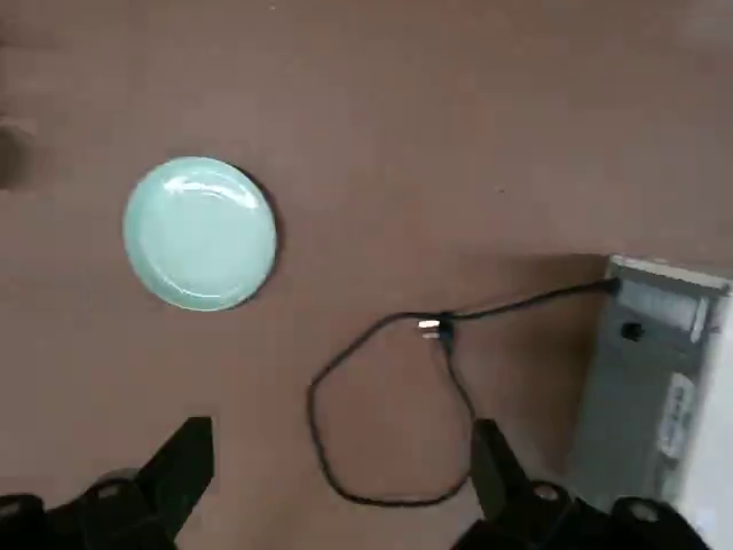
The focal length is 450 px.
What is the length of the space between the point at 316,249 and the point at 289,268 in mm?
43

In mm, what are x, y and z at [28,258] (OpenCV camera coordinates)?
(-439, -30, 567)

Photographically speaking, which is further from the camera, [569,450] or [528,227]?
[569,450]

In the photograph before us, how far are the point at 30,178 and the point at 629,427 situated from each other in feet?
2.45

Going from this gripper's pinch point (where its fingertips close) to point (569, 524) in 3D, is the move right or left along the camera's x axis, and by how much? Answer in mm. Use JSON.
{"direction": "right", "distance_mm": 48}

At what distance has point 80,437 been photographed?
0.61 metres

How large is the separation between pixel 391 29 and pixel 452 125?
0.13 m

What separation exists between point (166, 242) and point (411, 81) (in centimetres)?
34.9

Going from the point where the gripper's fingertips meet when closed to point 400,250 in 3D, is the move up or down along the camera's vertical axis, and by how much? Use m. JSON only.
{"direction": "up", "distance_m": 0.088}

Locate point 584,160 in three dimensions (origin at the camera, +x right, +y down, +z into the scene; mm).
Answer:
(251, -140, 513)

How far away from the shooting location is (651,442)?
1.333 feet

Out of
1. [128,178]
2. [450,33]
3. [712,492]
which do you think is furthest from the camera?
[128,178]

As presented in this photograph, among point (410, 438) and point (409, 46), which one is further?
point (410, 438)

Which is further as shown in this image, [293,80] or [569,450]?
[569,450]

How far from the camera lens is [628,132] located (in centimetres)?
50.5

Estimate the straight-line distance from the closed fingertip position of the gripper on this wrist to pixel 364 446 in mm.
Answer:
467

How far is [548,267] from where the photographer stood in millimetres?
537

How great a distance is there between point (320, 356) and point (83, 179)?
0.37 meters

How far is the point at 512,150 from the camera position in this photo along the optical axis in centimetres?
51.6

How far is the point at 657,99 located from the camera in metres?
0.50

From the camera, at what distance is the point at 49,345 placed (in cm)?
58.7

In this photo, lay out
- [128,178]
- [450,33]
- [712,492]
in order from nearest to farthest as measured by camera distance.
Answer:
1. [712,492]
2. [450,33]
3. [128,178]

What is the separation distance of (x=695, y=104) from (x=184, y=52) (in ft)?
1.93

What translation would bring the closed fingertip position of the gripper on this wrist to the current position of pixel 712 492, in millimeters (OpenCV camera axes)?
(288, 120, 202)

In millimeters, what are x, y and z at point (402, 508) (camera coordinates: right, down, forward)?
(47, 310, 605)

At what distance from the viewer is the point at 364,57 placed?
50.6 centimetres

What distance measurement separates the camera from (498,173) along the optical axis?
0.52 metres
